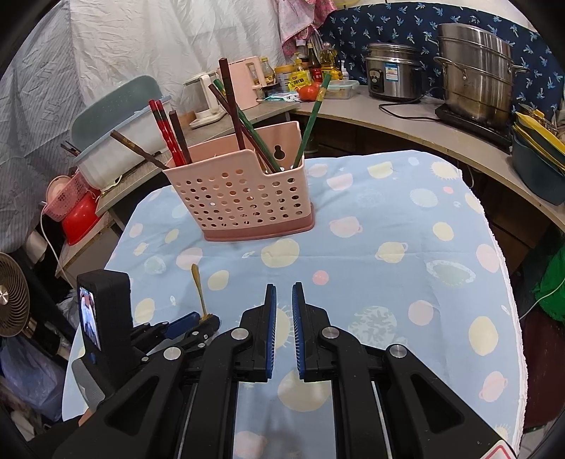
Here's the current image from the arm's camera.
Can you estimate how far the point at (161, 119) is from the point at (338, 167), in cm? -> 32.5 centimetres
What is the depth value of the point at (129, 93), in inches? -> 21.1 inches
